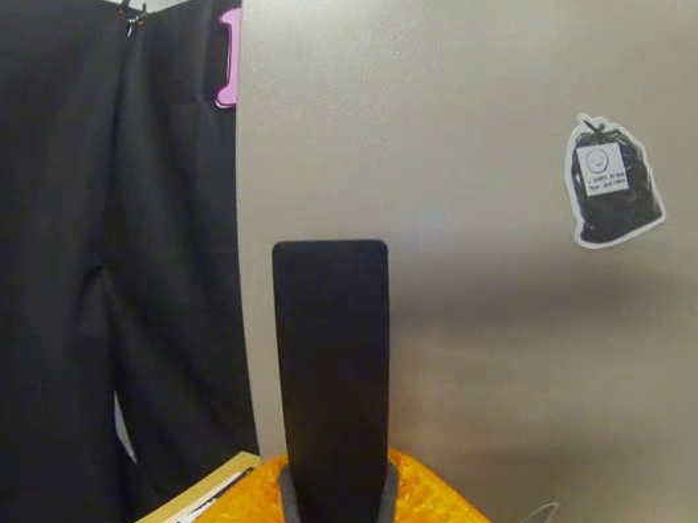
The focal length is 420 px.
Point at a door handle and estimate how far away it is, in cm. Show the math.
Position in the image: (330, 383)
Endpoints: (284, 408), (388, 405)
Size in pixels = sqrt((388 - 284)^2 + (408 - 405)^2) = 104 px
Real size: about 2.9 cm
Distance = focal length * real size / size in pixels = 420 * 2.9 / 104 = 11.7 cm
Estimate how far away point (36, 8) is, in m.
0.713
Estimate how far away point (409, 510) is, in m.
0.092
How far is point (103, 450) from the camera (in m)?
0.966
